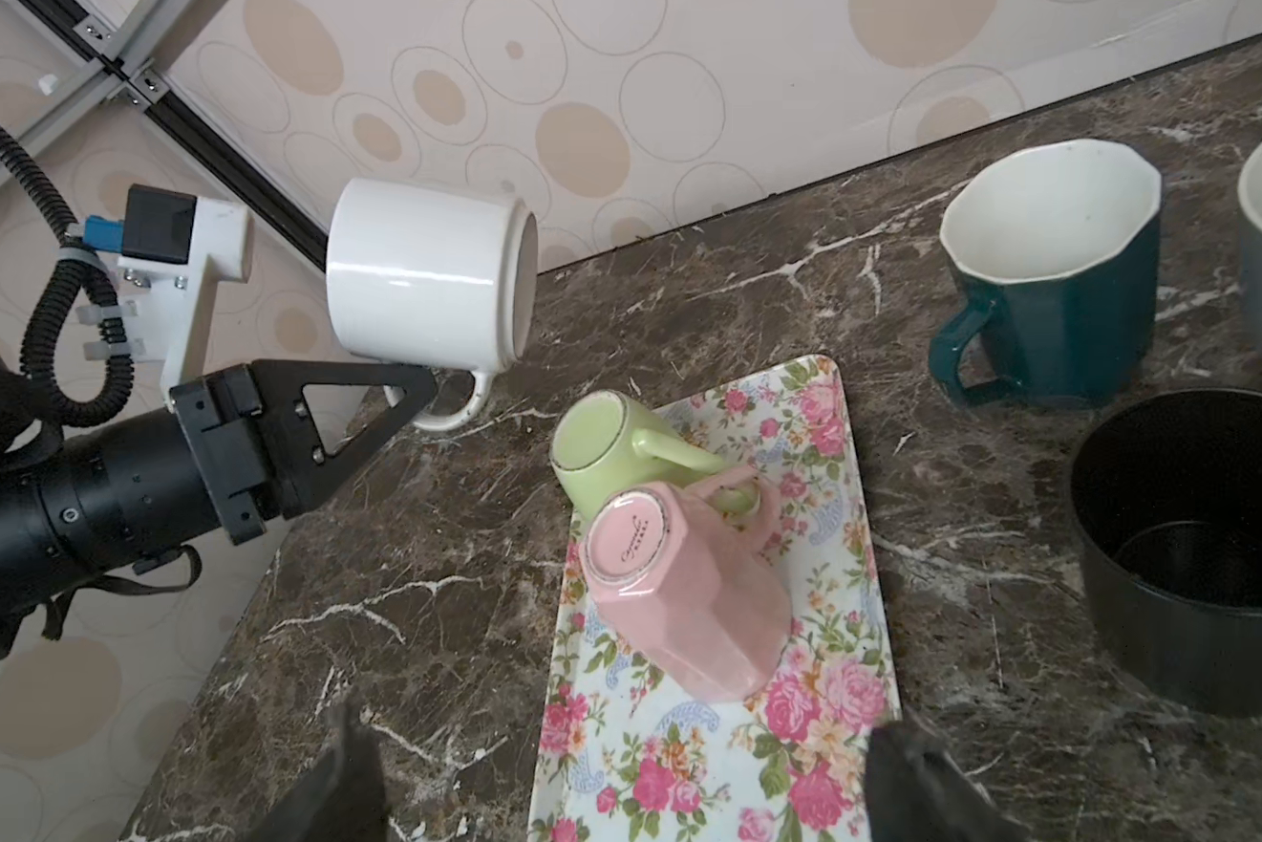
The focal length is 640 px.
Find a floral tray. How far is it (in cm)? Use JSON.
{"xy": [696, 810], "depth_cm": 33.2}
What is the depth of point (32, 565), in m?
0.251
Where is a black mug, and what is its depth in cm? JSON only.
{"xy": [1231, 507], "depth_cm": 26.0}
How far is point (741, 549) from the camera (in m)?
0.334
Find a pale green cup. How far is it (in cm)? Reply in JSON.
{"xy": [620, 448], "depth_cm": 36.6}
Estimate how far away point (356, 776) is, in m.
0.086
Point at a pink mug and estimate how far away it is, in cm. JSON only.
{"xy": [690, 595], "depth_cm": 29.7}
